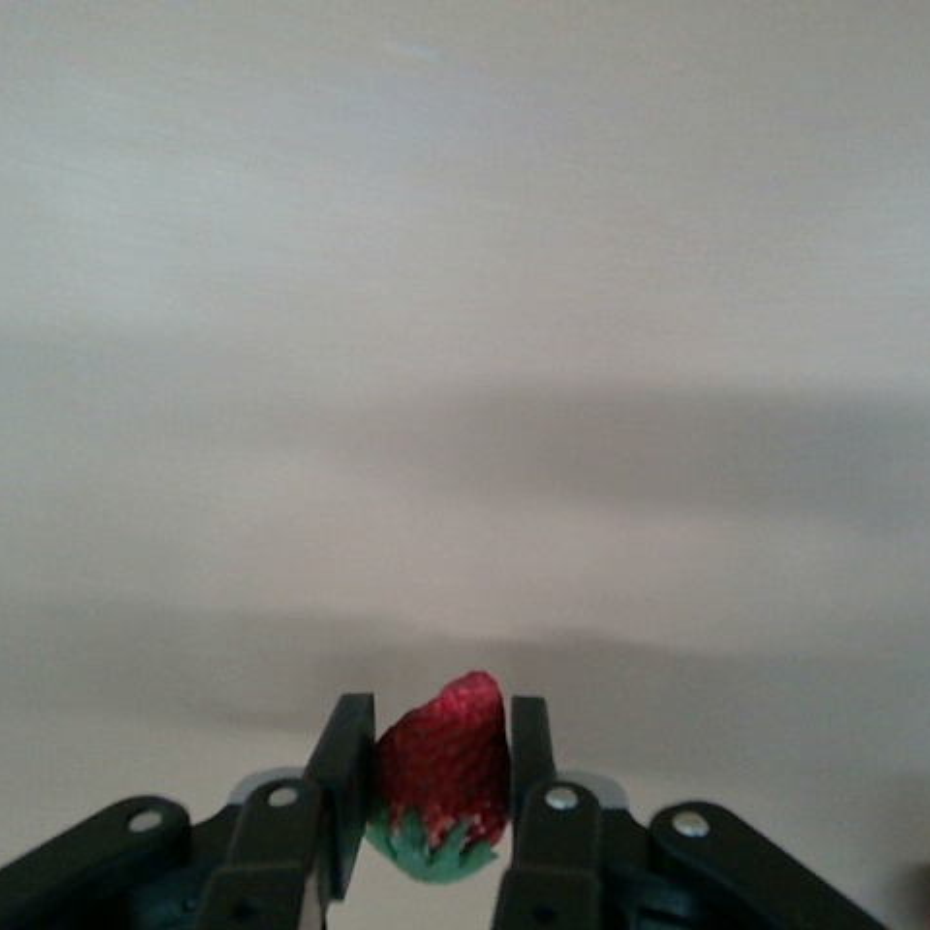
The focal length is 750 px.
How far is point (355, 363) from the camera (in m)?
0.190
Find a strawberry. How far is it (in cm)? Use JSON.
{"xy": [444, 768], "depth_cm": 13.7}
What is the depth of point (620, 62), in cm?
17.4
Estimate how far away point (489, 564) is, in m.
0.200
